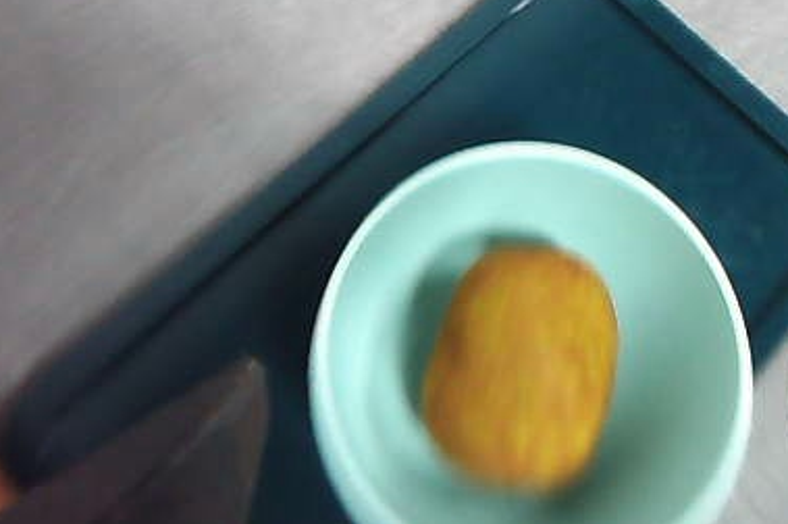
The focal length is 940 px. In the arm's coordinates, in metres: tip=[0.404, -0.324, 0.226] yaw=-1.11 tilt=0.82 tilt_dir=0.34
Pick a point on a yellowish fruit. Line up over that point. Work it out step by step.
Yellowish fruit: pixel (520, 367)
Where the gripper would land: (459, 516)
Gap right in the picture ≈ 0.014 m
Gap up in the picture ≈ 0.035 m
Picture right, in the arm's axes = (cos(yaw), sin(yaw)) = (cos(-1.11), sin(-1.11)) = (0.445, -0.896)
Picture up, in the arm's axes = (-sin(yaw), cos(yaw)) = (0.896, 0.445)
Move = gap right * picture right + gap up * picture up = 0.014 * (0.445, -0.896) + 0.035 * (0.896, 0.445) = (0.038, 0.003) m
Target = tip + move = (0.404, -0.324) + (0.038, 0.003) = (0.442, -0.321) m
Distance to move = sqrt(0.038^2 + 0.003^2) = 0.038 m
Lined up before the move (within 0.02 m)? 0.038 >= 0.02, so no
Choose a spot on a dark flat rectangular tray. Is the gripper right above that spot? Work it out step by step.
Dark flat rectangular tray: pixel (626, 69)
Where the gripper would land: (459, 516)
Gap right in the picture ≈ 0.059 m
Gap up in the picture ≈ 0.163 m
Picture right, in the arm's axes = (cos(yaw), sin(yaw)) = (cos(-1.11), sin(-1.11)) = (0.445, -0.896)
Picture up, in the arm's axes = (-sin(yaw), cos(yaw)) = (0.896, 0.445)
Move = gap right * picture right + gap up * picture up = 0.059 * (0.445, -0.896) + 0.163 * (0.896, 0.445) = (0.172, 0.020) m
Target = tip + move = (0.404, -0.324) + (0.172, 0.020) = (0.576, -0.304) m
Distance to move = sqrt(0.172^2 + 0.020^2) = 0.173 m
Lined up (within 0.02 m)? 0.173 >= 0.02, so no
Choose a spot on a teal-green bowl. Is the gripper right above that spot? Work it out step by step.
Teal-green bowl: pixel (674, 429)
Where the gripper would land: (459, 516)
Gap right in the picture ≈ 0.061 m
Gap up in the picture ≈ 0.022 m
Picture right, in the arm's axes = (cos(yaw), sin(yaw)) = (cos(-1.11), sin(-1.11)) = (0.445, -0.896)
Picture up, in the arm's axes = (-sin(yaw), cos(yaw)) = (0.896, 0.445)
Move = gap right * picture right + gap up * picture up = 0.061 * (0.445, -0.896) + 0.022 * (0.896, 0.445) = (0.047, -0.045) m
Target = tip + move = (0.404, -0.324) + (0.047, -0.045) = (0.451, -0.369) m
Distance to move = sqrt(0.047^2 + (-0.045)^2) = 0.065 m
Lined up (within 0.02 m)? 0.065 >= 0.02, so no
